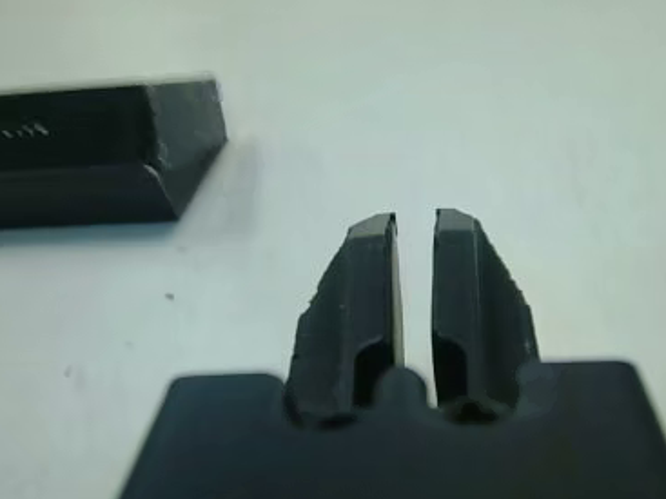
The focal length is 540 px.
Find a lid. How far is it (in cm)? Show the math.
Pixel: (17, 127)
Edges: (27, 91), (37, 226)
Apparent size = sqrt((37 - 27)^2 + (226 - 91)^2) = 135 px
Real size: about 5.5 cm
Distance = focal length * real size / apparent size = 540 * 5.5 / 135 = 22.0 cm
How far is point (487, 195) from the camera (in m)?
0.208
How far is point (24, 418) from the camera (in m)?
0.162
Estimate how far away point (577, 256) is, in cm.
18.2
